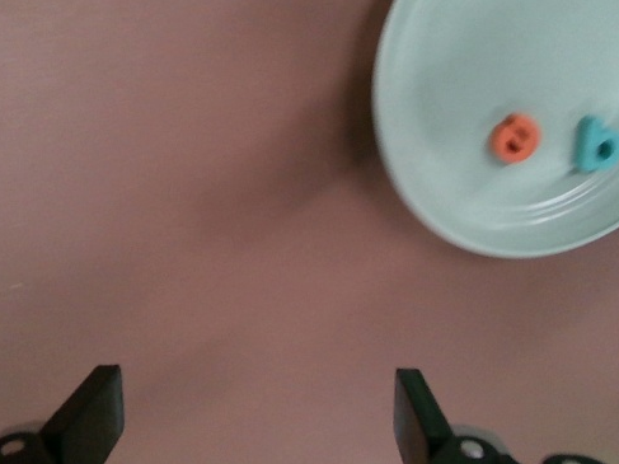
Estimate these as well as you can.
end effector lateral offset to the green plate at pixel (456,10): right 4 in
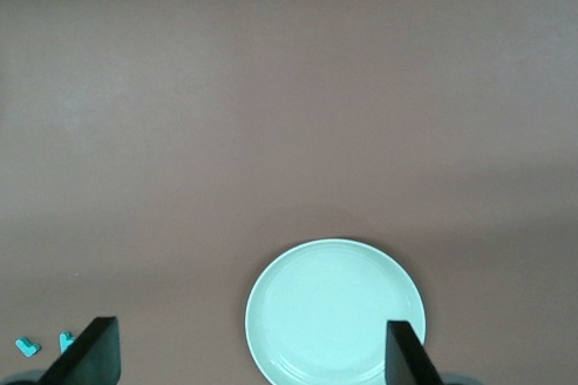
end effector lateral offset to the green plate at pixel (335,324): right 3 in
